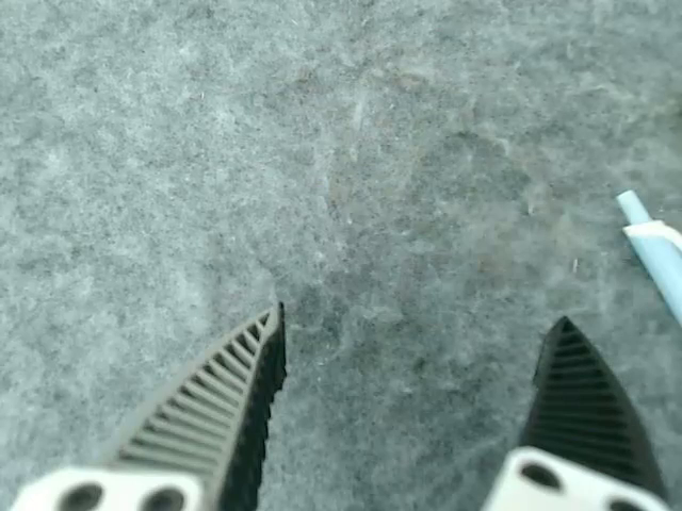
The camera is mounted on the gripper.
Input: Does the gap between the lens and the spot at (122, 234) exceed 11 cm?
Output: Yes.
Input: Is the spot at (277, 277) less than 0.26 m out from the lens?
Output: Yes.
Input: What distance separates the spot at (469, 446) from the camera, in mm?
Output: It's about 134 mm away.
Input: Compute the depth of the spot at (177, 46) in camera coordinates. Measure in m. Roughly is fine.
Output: It's roughly 0.15 m from the lens.
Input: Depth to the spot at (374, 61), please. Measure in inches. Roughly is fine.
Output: 6 in from the camera.
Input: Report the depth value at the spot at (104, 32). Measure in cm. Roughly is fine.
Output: It's roughly 15 cm from the lens.
